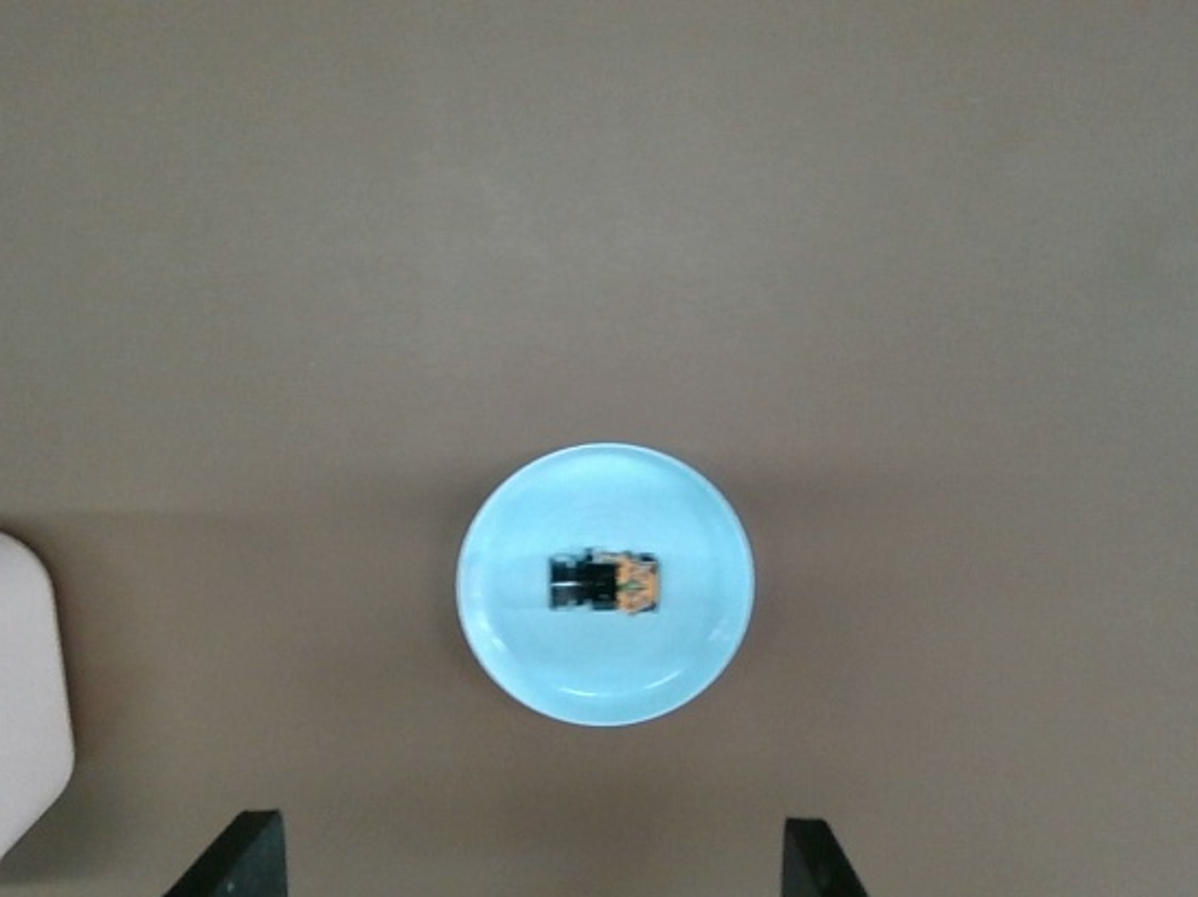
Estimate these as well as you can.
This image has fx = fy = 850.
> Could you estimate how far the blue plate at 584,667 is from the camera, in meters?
about 0.561 meters
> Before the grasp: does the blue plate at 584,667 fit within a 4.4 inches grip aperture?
no
